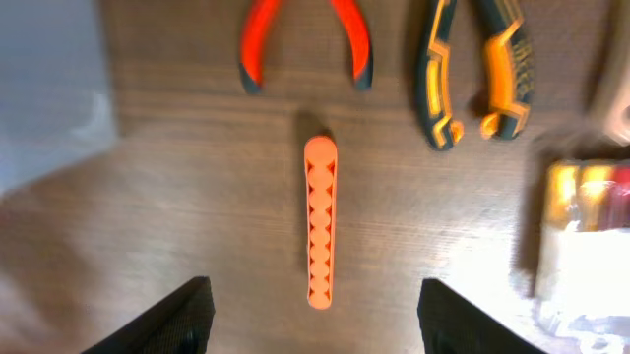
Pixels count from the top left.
Pointing the fingers straight at the orange-and-black pliers at pixel (x=361, y=54) calls for a shift of 2.6 centimeters right and 5.9 centimeters up.
The camera's distance to the orange-and-black pliers at pixel (x=361, y=54) comes out to 17.5 centimeters.
